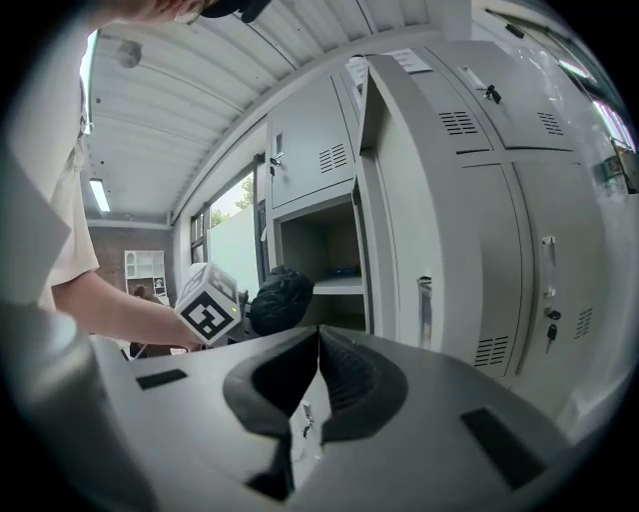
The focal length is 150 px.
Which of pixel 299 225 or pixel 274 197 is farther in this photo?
pixel 299 225

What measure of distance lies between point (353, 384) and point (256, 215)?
1.654 m

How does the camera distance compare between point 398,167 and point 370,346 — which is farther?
point 398,167

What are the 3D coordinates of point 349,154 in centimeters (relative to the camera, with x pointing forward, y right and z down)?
(30.0, 6.9, -22.6)

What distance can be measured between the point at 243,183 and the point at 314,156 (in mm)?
1893

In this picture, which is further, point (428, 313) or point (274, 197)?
point (274, 197)

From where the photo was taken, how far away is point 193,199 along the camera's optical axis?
2.167m

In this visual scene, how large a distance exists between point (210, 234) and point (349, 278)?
276.1cm

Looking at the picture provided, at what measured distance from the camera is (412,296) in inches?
4.15

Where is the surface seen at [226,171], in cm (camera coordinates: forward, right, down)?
(172.0, -127.3, -114.0)

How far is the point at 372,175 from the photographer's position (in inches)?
6.23

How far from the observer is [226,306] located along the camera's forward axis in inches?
6.47

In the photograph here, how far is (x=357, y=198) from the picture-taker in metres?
0.289

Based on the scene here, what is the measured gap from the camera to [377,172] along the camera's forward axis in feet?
0.512

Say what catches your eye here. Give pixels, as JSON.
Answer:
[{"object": "umbrella", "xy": [282, 298]}]

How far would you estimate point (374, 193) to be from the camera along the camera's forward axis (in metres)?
0.158

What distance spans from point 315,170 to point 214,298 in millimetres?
345

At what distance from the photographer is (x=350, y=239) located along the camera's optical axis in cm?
71.3
